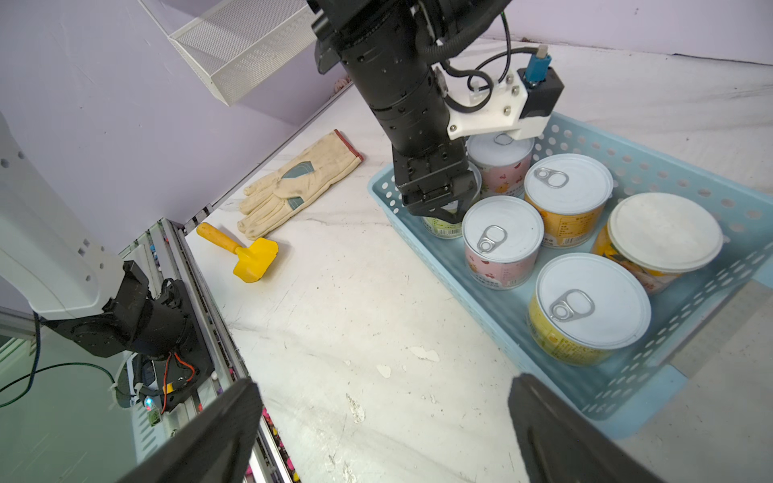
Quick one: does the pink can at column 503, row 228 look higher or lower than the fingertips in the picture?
higher
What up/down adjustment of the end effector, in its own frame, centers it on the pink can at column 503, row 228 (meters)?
0.027m down
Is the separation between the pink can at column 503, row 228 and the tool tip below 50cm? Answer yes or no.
yes
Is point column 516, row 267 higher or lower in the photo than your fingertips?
higher
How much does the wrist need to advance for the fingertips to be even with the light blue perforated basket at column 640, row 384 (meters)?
about 0.053m
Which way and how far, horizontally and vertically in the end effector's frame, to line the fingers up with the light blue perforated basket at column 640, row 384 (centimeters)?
16.3cm right, then 6.8cm down
